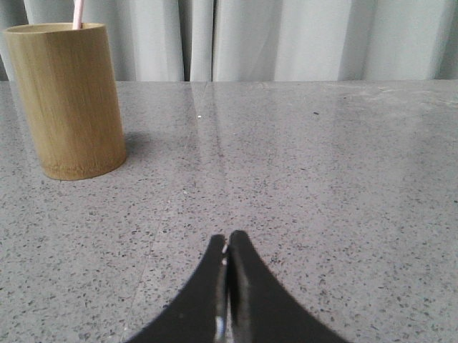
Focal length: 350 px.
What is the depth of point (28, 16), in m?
0.638
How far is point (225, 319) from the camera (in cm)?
6.8
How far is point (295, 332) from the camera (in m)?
0.062
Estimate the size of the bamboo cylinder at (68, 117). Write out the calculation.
Physical size ≈ 14.7 cm
Opposite edges: (53, 23), (79, 178)
Size in pixels = √((79 − 53)² + (178 − 23)²) = 157 px
